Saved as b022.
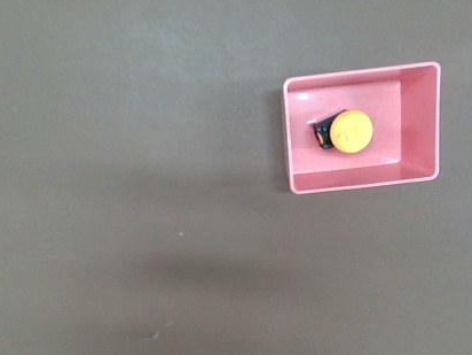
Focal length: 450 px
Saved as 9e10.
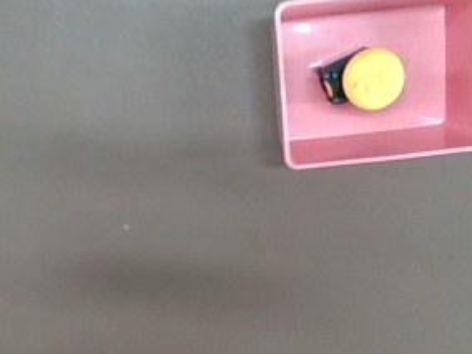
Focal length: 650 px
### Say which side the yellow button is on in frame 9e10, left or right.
right

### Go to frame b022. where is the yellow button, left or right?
right

